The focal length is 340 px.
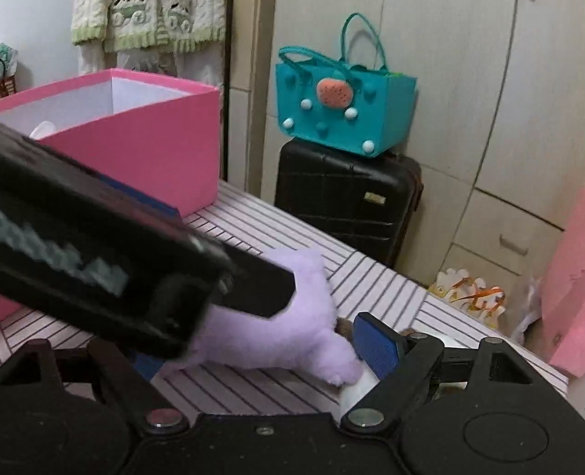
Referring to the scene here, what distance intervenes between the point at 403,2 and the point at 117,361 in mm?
954

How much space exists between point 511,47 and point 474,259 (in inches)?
23.75

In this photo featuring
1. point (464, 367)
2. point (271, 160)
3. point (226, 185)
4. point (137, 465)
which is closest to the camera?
point (137, 465)

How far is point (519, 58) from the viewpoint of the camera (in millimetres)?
605

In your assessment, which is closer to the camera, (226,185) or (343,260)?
(343,260)

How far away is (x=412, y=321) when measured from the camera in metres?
0.231

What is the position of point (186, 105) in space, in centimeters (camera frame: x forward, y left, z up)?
(23.5, 7.8, 10.0)

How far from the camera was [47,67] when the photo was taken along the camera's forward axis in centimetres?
114.7

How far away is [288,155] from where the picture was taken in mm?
847

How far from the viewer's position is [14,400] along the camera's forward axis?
4.7 centimetres

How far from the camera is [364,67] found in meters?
0.772

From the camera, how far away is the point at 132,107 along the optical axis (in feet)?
1.118

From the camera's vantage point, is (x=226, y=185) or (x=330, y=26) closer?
(x=226, y=185)

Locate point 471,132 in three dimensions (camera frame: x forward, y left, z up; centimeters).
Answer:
(77.0, -46.6, 26.9)

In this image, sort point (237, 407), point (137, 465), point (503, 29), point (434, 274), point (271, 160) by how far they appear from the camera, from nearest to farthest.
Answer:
point (137, 465) → point (237, 407) → point (503, 29) → point (434, 274) → point (271, 160)

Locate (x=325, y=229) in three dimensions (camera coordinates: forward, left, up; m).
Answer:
(0.876, -0.085, 0.021)

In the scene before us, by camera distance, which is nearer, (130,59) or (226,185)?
(226,185)

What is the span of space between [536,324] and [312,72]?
83.8cm

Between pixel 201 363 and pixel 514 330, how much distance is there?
0.873 metres

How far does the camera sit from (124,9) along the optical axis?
32.01 inches

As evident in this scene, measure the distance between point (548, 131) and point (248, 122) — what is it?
105.8cm

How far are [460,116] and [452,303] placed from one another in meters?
0.503

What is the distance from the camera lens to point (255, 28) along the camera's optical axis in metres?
1.076
